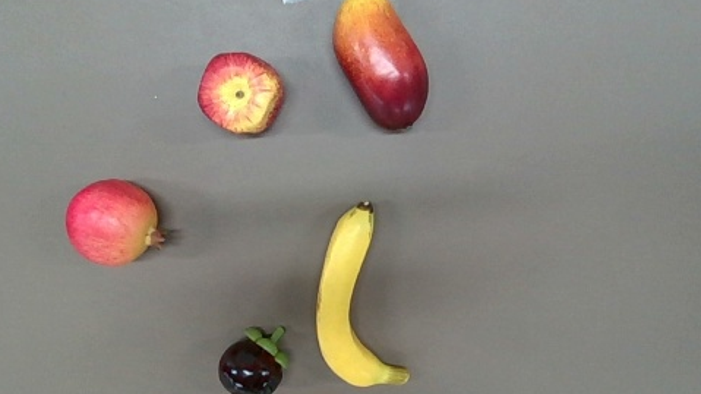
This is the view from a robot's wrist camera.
[INFO] the rounder red fruit at (x=110, y=216) grasp width: 7.6 centimetres
[INFO] the banana at (x=353, y=362) distance from lens: 53.9 centimetres
